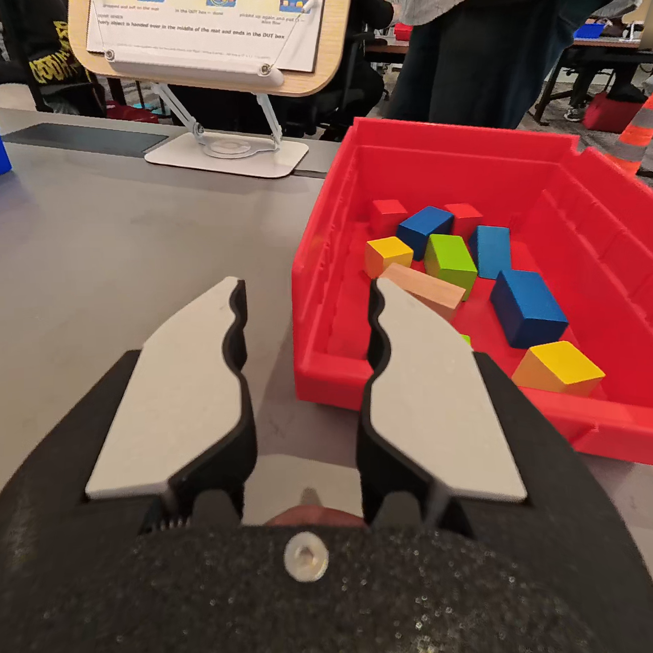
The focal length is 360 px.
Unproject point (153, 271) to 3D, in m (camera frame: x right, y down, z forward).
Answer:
(-0.158, -0.050, 0.317)

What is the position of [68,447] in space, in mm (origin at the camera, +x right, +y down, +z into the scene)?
(-48, 23, 66)

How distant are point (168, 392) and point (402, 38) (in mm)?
2509

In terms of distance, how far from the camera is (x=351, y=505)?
18.6cm

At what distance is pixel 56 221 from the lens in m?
0.371

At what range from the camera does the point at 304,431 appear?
0.214 metres

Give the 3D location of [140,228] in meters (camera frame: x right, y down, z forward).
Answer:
(-0.200, -0.106, 0.370)

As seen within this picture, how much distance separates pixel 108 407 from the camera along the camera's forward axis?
74 millimetres

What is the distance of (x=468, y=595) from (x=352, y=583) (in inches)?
0.59

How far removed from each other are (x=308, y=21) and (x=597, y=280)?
0.389 metres

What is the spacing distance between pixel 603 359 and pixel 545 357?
60 millimetres

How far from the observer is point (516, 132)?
344 mm

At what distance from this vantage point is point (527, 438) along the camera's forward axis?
0.074 meters

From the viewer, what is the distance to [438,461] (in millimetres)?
68

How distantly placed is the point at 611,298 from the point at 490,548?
26.6cm

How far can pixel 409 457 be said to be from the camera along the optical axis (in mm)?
69

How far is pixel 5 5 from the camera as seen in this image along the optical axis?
996mm

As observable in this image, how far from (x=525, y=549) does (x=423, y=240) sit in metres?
0.306
